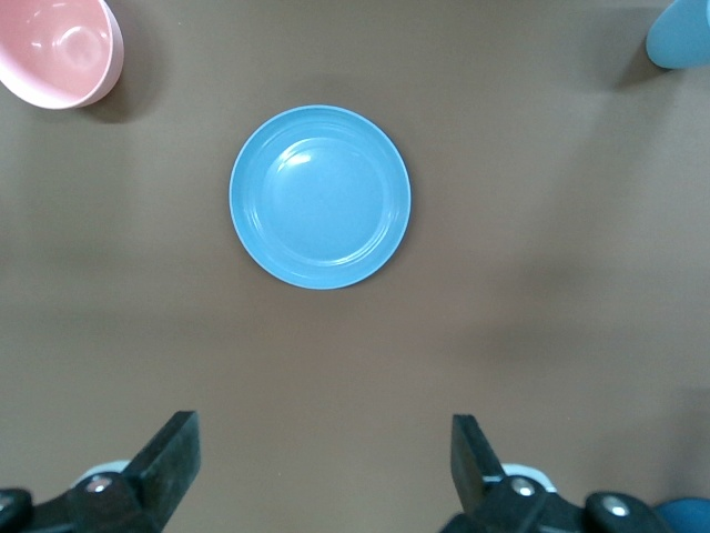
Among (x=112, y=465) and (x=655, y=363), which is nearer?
(x=655, y=363)

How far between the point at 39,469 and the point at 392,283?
1.822 feet

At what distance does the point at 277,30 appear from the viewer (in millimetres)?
460

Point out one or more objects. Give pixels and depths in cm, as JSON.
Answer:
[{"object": "blue plate", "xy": [320, 197], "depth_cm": 48.6}]

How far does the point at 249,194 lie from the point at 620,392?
499 millimetres

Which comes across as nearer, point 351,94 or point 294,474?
point 351,94

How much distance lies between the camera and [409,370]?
52.6cm

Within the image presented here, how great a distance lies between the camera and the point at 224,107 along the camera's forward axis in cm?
47.9

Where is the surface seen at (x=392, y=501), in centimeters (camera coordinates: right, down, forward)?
(4.5, 30.8, 56.5)

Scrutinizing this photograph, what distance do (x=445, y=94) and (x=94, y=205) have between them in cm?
42.8

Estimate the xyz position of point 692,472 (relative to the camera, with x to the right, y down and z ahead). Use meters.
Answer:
(0.416, 0.254, 0.529)

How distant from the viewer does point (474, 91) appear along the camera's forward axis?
0.459 meters

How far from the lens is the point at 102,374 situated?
556 mm

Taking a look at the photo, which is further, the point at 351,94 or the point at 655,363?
the point at 655,363

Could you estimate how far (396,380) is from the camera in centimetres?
53.0

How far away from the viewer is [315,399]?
54.2cm

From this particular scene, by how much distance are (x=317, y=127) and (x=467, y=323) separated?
283mm

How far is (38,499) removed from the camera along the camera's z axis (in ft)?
1.968
